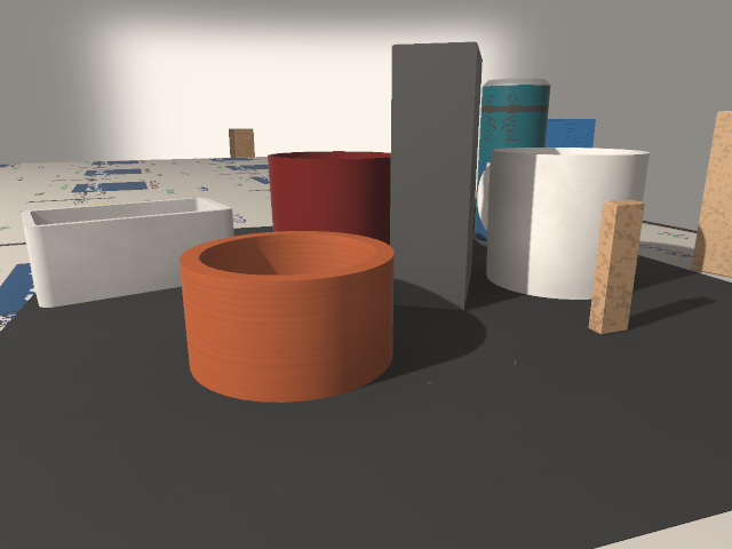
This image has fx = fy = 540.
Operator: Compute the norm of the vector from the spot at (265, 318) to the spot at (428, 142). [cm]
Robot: 13.9
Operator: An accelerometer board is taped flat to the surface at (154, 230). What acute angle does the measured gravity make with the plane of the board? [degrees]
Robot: 0
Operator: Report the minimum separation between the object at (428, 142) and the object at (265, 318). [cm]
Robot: 3.5
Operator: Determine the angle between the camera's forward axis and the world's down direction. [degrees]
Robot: 74
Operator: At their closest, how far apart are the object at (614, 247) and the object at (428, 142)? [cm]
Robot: 6.5
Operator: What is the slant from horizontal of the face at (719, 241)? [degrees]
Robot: 90
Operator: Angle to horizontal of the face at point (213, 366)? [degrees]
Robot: 90
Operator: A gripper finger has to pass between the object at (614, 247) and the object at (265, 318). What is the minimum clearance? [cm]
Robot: 10.4
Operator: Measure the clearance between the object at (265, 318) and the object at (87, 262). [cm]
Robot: 8.8
